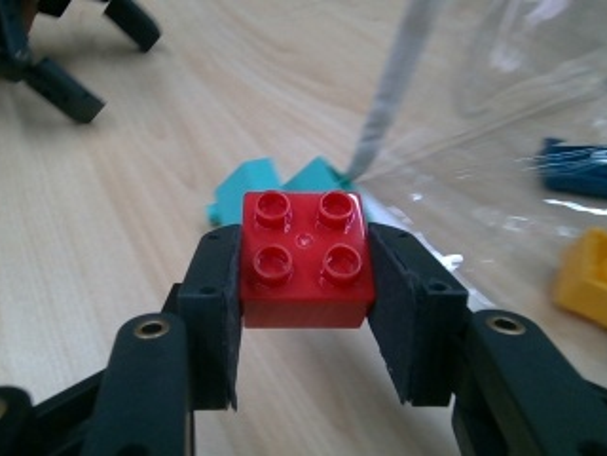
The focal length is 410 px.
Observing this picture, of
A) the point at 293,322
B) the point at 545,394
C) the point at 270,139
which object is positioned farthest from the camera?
the point at 270,139

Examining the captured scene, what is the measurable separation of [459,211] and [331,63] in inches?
6.32

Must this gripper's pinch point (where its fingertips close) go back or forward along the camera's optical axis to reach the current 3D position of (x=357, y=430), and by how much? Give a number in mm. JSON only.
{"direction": "forward", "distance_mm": 39}

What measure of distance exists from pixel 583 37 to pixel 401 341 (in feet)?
1.350

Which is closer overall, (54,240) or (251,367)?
(251,367)

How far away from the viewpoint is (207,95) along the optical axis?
27.9 centimetres

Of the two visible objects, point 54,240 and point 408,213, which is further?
point 408,213

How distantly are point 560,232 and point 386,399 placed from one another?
13.4cm

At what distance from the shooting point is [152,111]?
0.865ft

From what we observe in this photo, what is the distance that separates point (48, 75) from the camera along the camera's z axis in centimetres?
22.1

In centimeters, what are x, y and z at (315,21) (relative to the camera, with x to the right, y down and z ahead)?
(1.0, -18.0, 36.1)

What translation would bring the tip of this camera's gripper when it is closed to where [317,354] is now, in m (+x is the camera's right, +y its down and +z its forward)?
(0.006, 0.045, 0.056)

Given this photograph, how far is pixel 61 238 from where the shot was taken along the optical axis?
19.2cm

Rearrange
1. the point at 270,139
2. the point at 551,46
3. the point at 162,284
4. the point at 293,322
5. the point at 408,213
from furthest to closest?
the point at 551,46 > the point at 270,139 > the point at 408,213 > the point at 162,284 > the point at 293,322

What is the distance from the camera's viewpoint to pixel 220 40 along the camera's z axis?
1.079 ft

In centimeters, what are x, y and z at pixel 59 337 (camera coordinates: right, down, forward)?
(-10.0, 4.5, 16.2)

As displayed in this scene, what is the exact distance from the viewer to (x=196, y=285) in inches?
2.83

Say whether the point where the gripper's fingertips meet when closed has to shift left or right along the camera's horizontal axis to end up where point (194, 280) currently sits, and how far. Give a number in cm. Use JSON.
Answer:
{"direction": "left", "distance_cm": 2.0}

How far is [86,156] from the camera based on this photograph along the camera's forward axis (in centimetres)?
23.1

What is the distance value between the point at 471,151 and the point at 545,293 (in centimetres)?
10.0

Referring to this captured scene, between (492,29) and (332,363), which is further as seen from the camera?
(492,29)

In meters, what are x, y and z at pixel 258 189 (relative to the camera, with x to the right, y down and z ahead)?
(-0.020, -0.017, 0.182)

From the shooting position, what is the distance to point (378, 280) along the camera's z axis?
91 mm

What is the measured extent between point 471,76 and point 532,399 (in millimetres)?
310

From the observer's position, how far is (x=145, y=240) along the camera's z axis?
7.74 inches

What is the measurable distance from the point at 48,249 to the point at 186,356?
0.543 feet

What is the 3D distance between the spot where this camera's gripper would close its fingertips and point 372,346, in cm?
7.9
